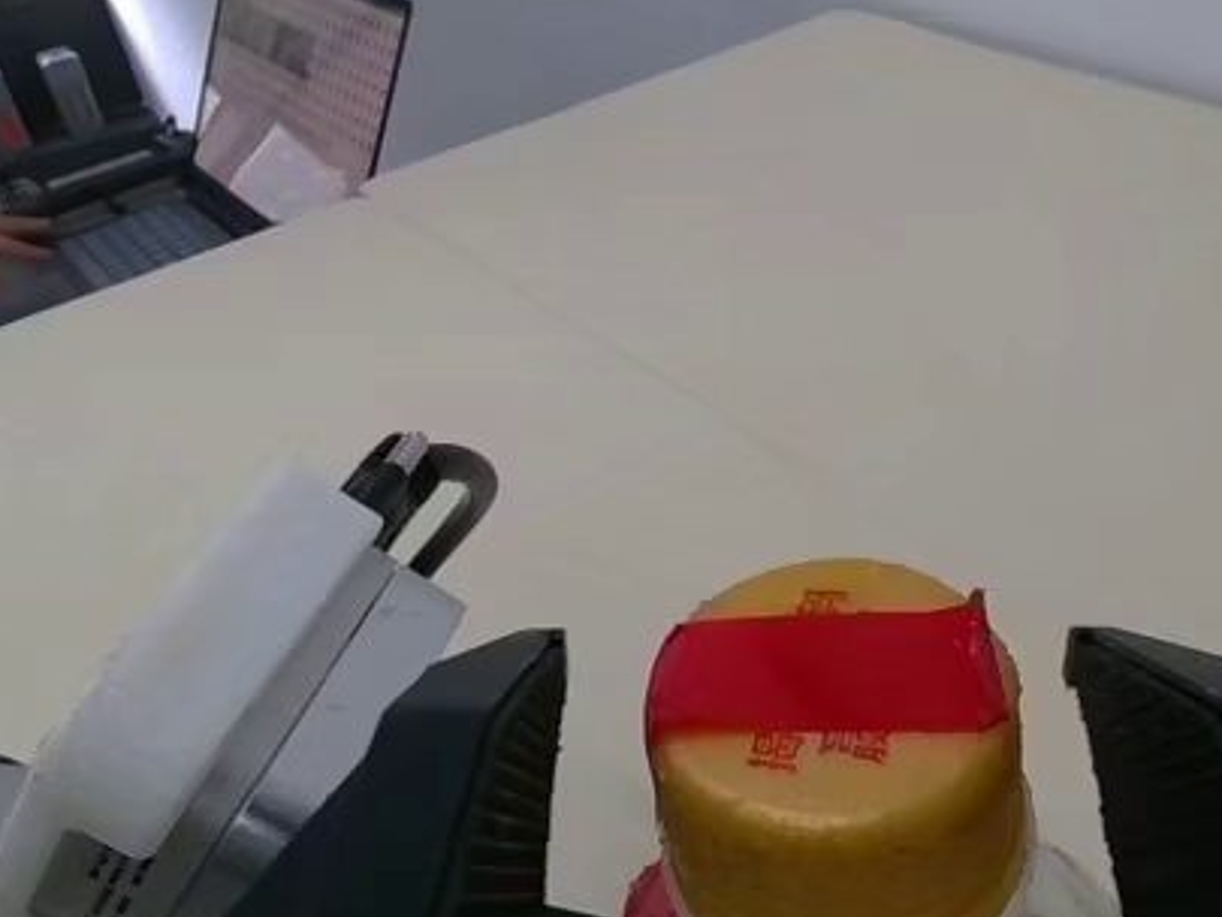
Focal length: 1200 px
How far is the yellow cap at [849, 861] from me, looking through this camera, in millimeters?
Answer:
80 millimeters.
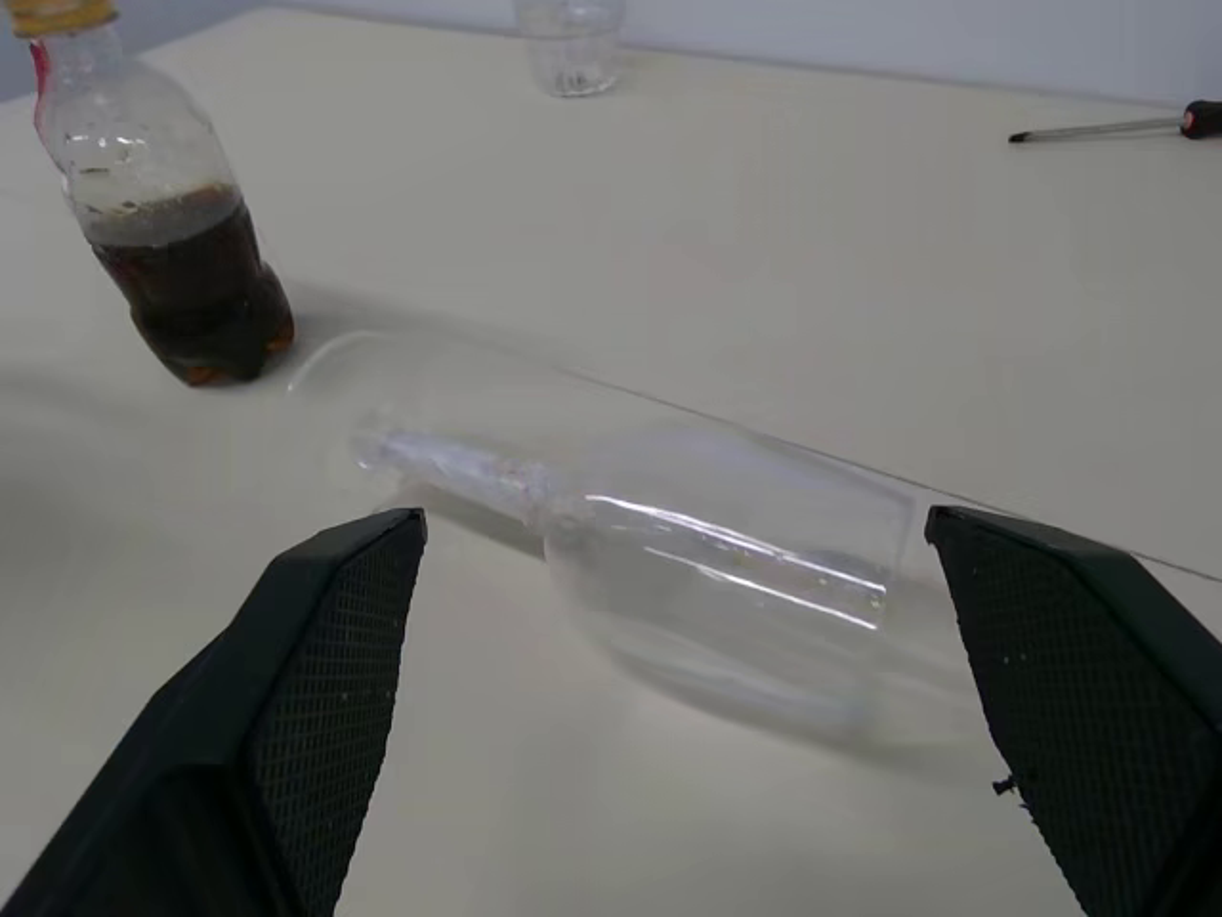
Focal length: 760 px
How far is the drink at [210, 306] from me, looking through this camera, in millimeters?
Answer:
311 millimeters.
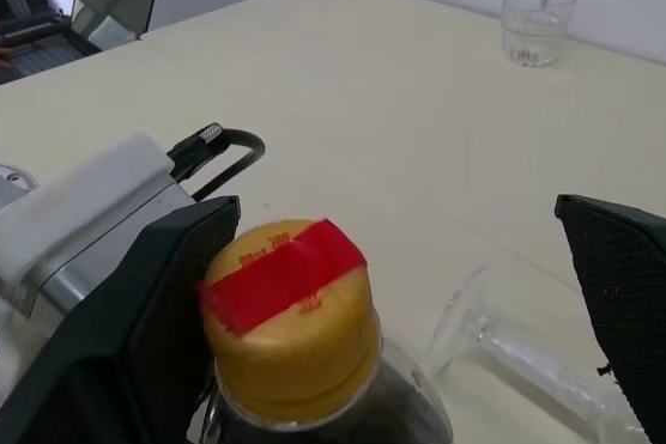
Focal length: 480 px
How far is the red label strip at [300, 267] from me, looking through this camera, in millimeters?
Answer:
77 millimeters.
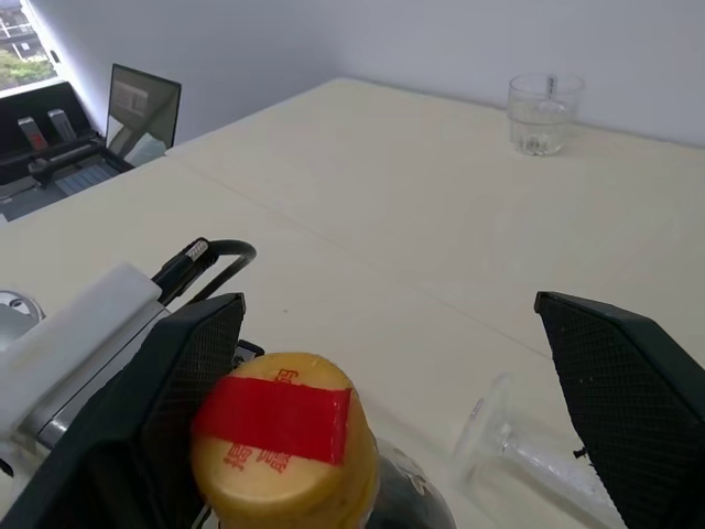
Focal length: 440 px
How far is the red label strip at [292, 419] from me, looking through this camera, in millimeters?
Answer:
70 millimeters.
